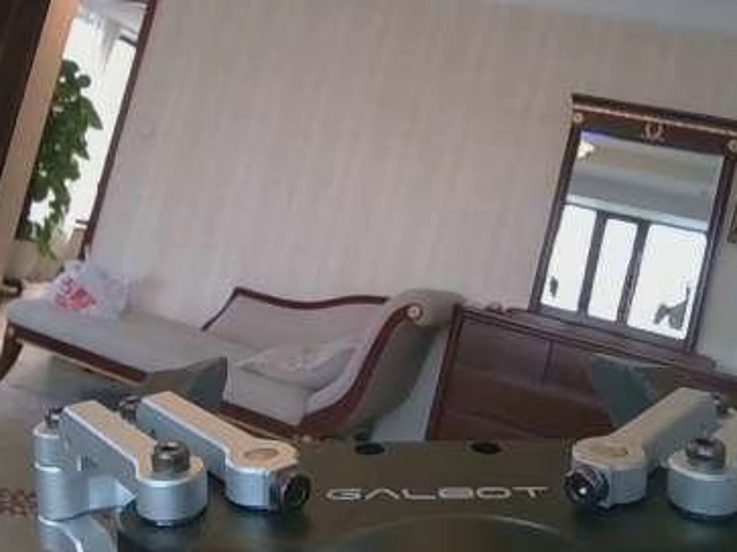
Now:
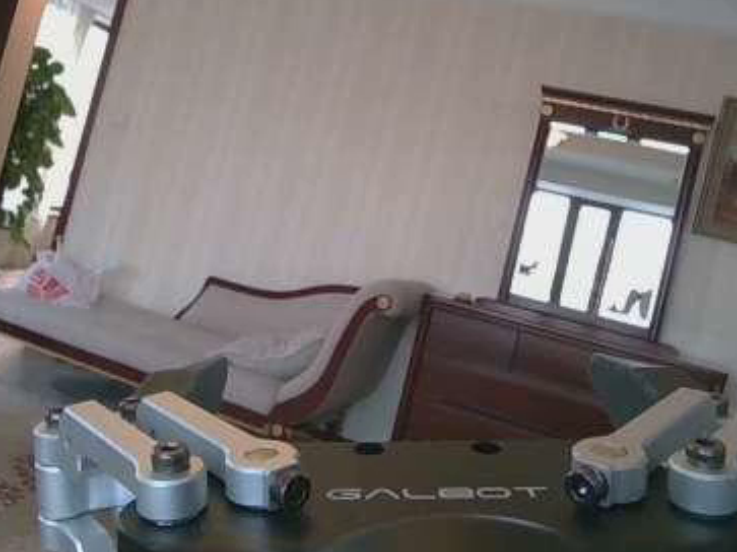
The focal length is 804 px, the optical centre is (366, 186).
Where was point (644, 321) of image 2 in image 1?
[678, 332]
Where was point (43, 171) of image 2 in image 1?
[70, 183]
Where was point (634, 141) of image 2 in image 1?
[667, 149]
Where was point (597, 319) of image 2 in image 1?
[629, 329]
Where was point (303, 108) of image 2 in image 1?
[330, 118]
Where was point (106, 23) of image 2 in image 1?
[133, 36]
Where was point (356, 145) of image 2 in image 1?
[384, 154]
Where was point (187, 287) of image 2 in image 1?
[215, 297]
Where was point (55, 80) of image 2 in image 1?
[83, 92]
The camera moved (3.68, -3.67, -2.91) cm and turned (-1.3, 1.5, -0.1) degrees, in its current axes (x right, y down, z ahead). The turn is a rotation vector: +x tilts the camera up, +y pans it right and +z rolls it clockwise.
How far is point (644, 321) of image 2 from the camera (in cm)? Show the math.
Same point in image 1: (678, 332)
Lens distortion: small
With the camera's turn undone = (678, 332) rotated by (1.3, -1.5, 0.1) degrees = (653, 312)
Parallax in x = 653 − 644 = 9 px, too small to triangulate
Depth by eye ≈ 346.5 cm
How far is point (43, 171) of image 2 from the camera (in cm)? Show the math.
Same point in image 1: (70, 183)
Lens distortion: small
With the camera's turn undone = (70, 183) rotated by (1.3, -1.5, 0.1) degrees = (46, 164)
Parallax in y = 164 − 171 = -7 px, too small to triangulate
Depth by eye ≈ 555.5 cm
